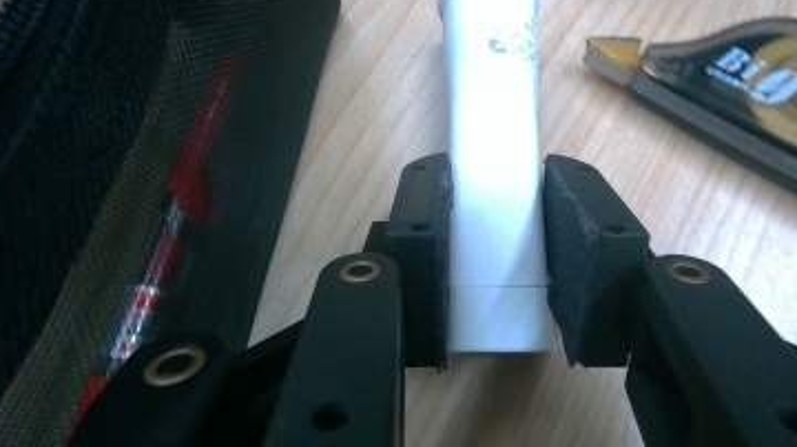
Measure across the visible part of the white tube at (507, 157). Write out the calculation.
True span ≈ 1.7 cm
Edge pixels: (452, 159), (538, 157)
Apparent span = √((538 - 452)² + (159 - 157)²) = 86 px
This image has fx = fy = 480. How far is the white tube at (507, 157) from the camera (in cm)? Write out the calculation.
Distance = focal length · true span / apparent span = 480 · 1.7 / 86 = 9.5 cm
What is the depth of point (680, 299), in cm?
6.3
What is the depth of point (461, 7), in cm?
10.3
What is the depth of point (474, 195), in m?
0.093
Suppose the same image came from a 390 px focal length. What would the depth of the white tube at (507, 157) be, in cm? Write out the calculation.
Distance = focal length · true span / apparent span = 390 · 1.7 / 86 = 7.7 cm
